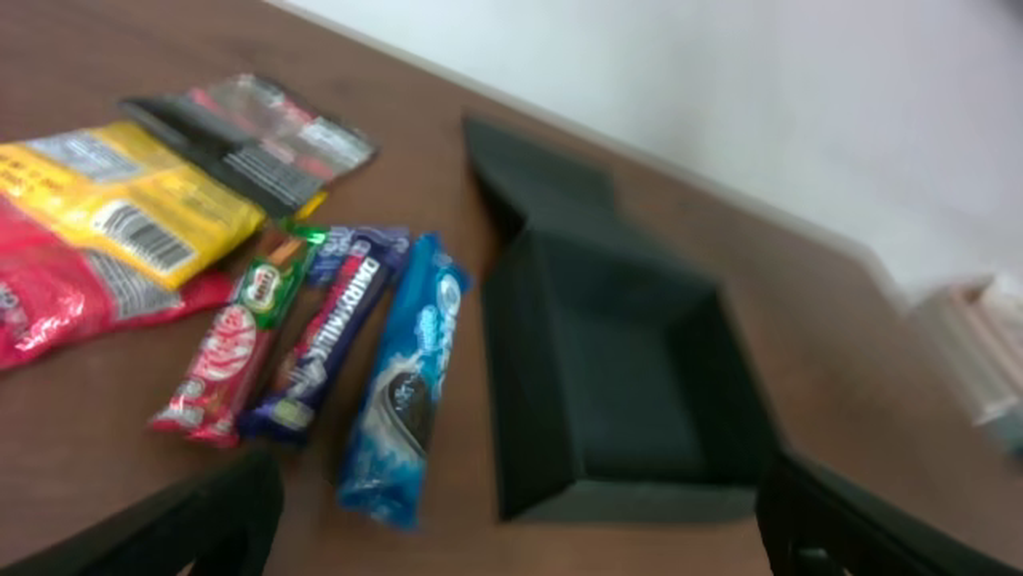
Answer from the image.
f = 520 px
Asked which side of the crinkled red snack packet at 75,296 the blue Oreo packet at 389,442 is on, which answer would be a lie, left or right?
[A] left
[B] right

A

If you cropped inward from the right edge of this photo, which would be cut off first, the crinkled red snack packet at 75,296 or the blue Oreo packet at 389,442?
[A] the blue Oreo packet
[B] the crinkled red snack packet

A

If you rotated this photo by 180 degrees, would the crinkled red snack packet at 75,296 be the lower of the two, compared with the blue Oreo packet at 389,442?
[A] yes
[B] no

A

